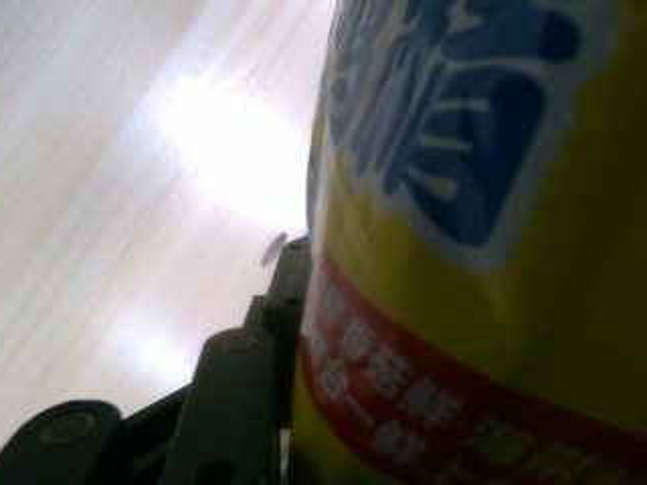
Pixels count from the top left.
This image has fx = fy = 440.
Let me know whether the yellow bag seen at (555, 253) is farther from the camera than 0.03 m. (Y/N) Answer: Y.
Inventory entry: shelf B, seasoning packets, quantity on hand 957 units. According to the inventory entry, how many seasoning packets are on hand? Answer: There are 957 units of seasoning packets on hand.
distance the spot at (221, 423) and the spot at (441, 182)
Round it. Answer: Approximately 0.05 m.
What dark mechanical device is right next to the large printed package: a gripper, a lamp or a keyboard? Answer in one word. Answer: Gripper
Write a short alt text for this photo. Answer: A close-up of a yellow package with blue and white lettering beside a black robot gripper, above a pale wood-look surface.
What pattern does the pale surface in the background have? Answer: Light wood grain
how far away is the spot at (601, 265) from the camera in this shot
Round it. Answer: Approximately 0.04 m.
